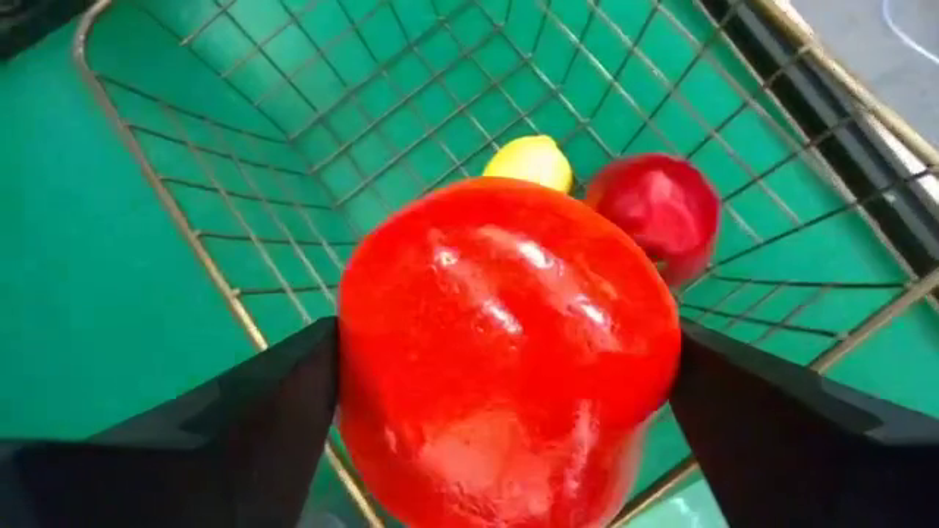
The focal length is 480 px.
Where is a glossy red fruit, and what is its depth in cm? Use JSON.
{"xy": [505, 345], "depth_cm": 8.5}
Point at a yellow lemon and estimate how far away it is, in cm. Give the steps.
Pixel: (530, 162)
Opposite edges: (496, 152), (571, 167)
Size in the image = √((571 − 496)² + (167 − 152)²) = 76 px
Actual size ≈ 4.0 cm
Depth = focal length × actual size / size in the image = 480 × 4.0 / 76 = 25.3 cm
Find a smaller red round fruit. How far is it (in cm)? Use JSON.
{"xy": [656, 209], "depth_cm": 21.6}
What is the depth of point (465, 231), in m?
0.089
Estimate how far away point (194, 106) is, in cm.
33.2
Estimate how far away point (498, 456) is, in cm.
8.5
